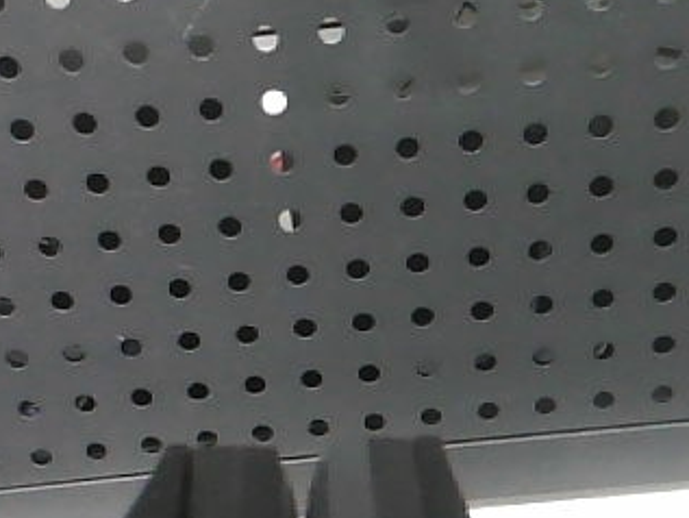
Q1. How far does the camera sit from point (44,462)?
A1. 12.3 inches

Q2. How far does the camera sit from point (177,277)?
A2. 11.3 inches

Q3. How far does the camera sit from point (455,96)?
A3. 10.6 inches

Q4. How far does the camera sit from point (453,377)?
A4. 11.8 inches

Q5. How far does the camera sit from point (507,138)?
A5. 10.8 inches

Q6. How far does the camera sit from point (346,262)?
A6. 11.3 inches

